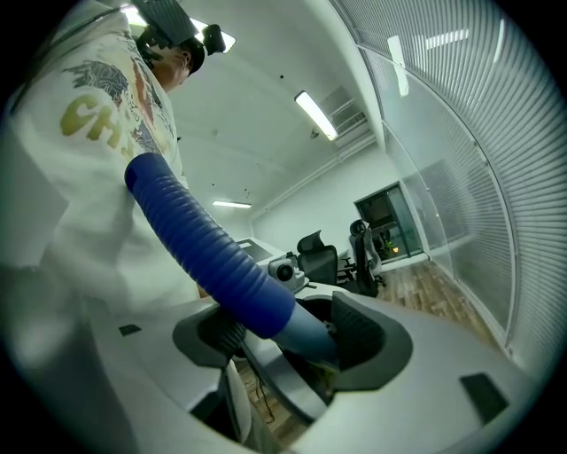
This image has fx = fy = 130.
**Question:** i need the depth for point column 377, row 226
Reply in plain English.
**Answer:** Around 3.09 m.

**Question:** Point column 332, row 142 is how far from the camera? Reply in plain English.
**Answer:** Point column 332, row 142 sits about 3.36 m away.

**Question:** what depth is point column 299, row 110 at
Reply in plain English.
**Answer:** Roughly 2.37 m from the viewpoint.

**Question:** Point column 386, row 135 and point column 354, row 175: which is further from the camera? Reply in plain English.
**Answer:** Point column 354, row 175.

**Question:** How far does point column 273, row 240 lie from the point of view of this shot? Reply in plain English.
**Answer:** Looks like 5.10 m.

